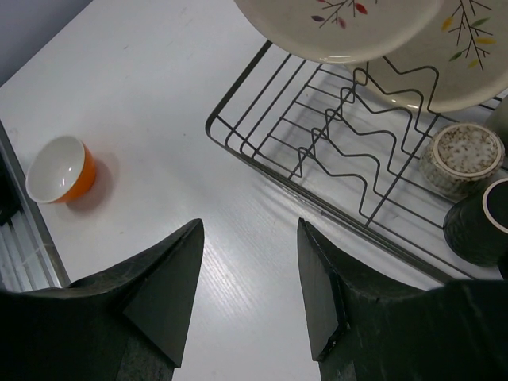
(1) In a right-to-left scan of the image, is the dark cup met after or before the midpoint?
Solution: before
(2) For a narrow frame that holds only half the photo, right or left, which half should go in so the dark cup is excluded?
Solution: left
